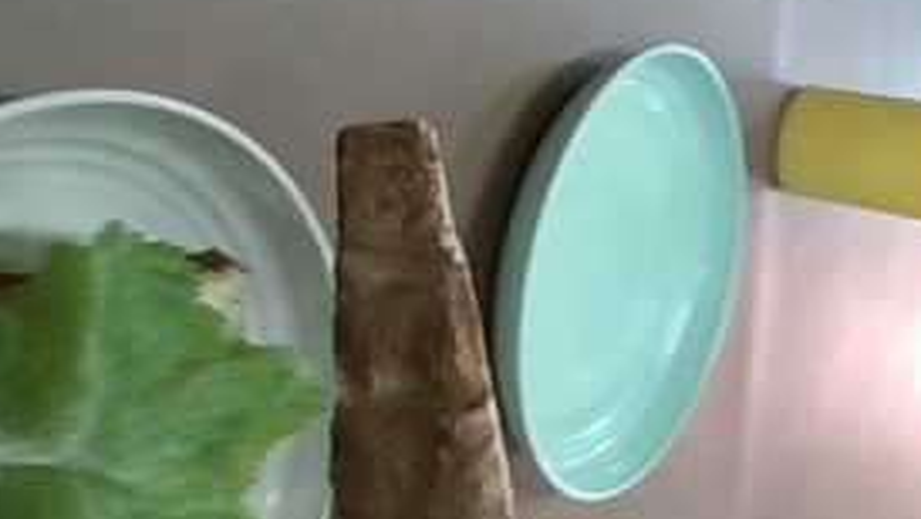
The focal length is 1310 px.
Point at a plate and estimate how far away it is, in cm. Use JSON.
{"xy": [629, 203], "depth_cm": 59.2}
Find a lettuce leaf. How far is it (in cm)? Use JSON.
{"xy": [38, 460], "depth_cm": 28.8}
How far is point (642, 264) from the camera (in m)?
0.62
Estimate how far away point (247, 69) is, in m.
0.38
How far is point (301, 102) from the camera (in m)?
0.40
